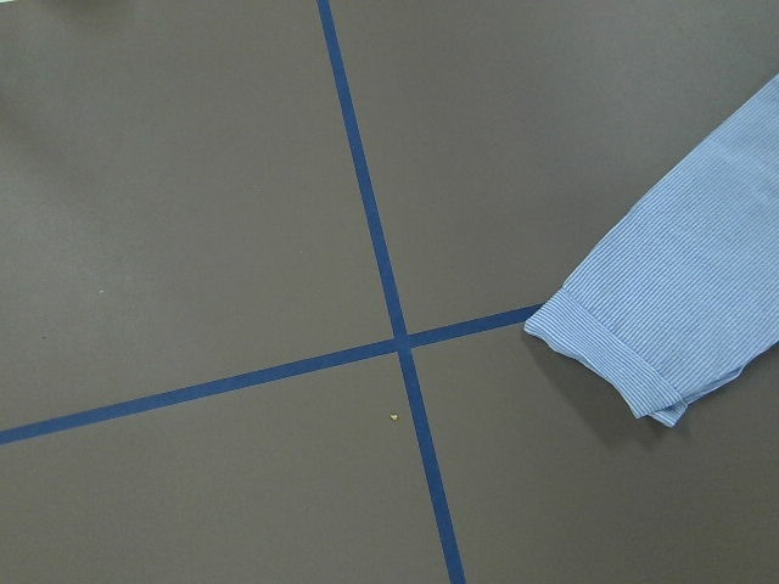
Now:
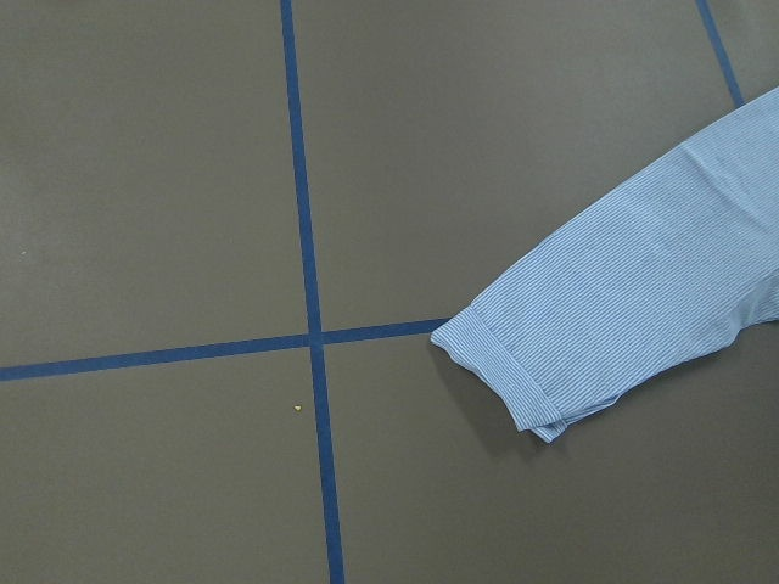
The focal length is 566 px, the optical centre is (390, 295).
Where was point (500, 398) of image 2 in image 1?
[611, 385]
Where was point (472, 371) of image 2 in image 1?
[576, 359]
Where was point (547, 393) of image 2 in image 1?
[662, 374]
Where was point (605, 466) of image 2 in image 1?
[736, 445]
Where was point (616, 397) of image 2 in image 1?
[740, 369]
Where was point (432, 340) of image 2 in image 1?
[526, 330]
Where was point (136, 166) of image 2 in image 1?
[197, 187]
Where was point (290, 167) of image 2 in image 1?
[350, 166]
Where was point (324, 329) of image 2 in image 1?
[409, 331]
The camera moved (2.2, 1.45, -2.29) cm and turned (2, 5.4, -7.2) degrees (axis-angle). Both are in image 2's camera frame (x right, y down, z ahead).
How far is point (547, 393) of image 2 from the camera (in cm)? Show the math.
In image 1: (662, 374)
Lens distortion: small
Without the rotation = (662, 374) rotated by (-2, -5.4, 7.2) degrees = (588, 420)
Parallax in x = 588 − 547 = 41 px
Pixels from centre = 588 − 390 = 198 px
Depth = (focal length × move right − pixels from centre × move ahead) / parallax = (566 × 2.2 − 198 × (-2.29)) / 41 = (1245.2 − (-453.42)) / 41 = 1698.62 / 41 = 41.4 cm
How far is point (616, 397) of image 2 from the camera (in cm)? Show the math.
In image 1: (740, 369)
Lens distortion: small
Without the rotation = (740, 369) rotated by (-2, -5.4, 7.2) degrees = (660, 423)
Parallax in x = 660 − 616 = 44 px
Pixels from centre = 660 − 390 = 270 px
Depth = (focal length × move right − pixels from centre × move ahead) / parallax = (566 × 2.2 − 270 × (-2.29)) / 44 = (1245.2 − (-618.3)) / 44 = 1863.5 / 44 = 42.4 cm
